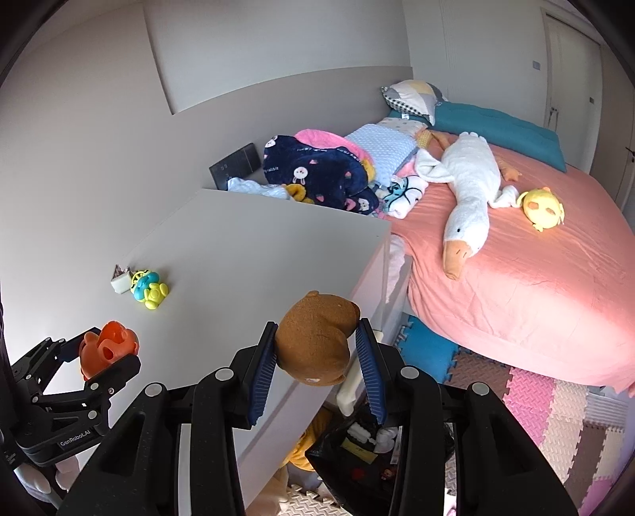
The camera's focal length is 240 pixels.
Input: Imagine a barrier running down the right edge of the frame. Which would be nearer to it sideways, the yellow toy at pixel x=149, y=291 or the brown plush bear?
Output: the brown plush bear
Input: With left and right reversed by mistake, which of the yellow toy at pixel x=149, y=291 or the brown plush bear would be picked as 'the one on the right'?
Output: the yellow toy
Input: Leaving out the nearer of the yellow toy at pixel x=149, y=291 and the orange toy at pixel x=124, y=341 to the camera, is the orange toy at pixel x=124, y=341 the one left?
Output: no
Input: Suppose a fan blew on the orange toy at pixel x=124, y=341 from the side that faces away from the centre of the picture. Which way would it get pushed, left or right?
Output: right
